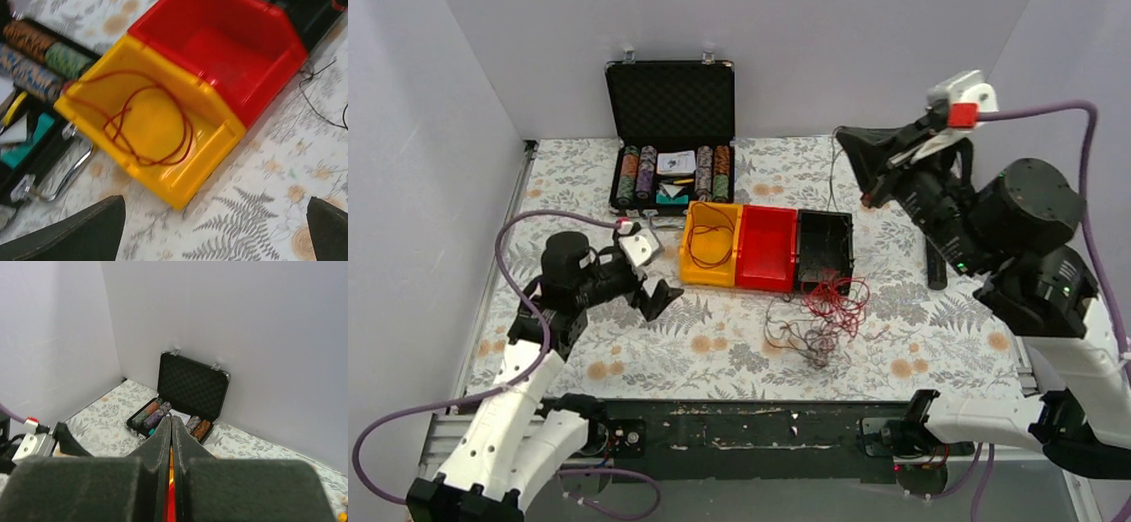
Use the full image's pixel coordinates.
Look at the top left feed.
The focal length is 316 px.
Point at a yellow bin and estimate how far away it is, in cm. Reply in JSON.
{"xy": [184, 175], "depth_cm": 33.5}
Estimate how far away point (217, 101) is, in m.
0.332
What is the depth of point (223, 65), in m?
0.427
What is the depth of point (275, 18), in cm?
35.0
